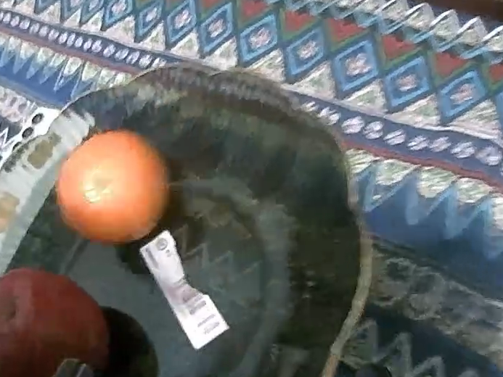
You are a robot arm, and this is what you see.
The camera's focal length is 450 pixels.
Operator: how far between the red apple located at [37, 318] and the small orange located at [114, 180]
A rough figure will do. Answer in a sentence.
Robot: A straight line from the red apple located at [37, 318] to the small orange located at [114, 180] would be 82 mm long.
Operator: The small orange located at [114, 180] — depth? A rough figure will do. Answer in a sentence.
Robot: The z-distance from the camera to the small orange located at [114, 180] is 230 mm.
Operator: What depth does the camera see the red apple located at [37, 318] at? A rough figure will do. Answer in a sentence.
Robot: The image puts the red apple located at [37, 318] at a depth of 204 mm.
